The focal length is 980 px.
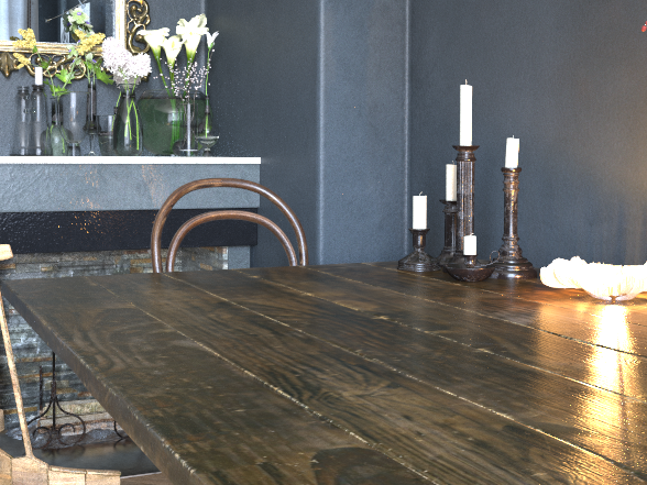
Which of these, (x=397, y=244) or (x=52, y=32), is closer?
(x=397, y=244)

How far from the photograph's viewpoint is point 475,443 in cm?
86

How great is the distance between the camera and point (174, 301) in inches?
66.4

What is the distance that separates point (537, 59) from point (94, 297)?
1.26 m

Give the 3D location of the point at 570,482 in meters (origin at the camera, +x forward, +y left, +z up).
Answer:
(0.76, -0.19, -0.18)

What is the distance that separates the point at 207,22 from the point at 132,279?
2046 millimetres

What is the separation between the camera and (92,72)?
3657 millimetres

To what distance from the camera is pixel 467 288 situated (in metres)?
1.86

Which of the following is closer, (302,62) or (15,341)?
(302,62)

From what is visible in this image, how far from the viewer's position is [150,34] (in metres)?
3.54

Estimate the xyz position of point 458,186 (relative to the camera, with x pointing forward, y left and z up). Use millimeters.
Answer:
(2099, -292, 122)

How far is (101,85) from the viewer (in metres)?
3.68

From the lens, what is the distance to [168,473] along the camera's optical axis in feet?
2.80

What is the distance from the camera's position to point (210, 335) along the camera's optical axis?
1.37 m

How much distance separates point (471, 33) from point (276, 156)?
0.83 meters

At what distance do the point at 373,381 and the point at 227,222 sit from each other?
225 centimetres

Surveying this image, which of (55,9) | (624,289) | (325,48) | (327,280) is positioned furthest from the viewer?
(55,9)

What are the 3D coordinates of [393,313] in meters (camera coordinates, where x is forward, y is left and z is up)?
(1.56, -0.11, -0.11)

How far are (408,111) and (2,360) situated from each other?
1.74 meters

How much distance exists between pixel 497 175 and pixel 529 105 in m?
0.22

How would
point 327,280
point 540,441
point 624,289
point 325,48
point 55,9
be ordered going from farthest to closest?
1. point 55,9
2. point 325,48
3. point 327,280
4. point 624,289
5. point 540,441

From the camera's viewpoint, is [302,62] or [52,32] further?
[52,32]

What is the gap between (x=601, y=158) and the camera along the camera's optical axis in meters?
2.18
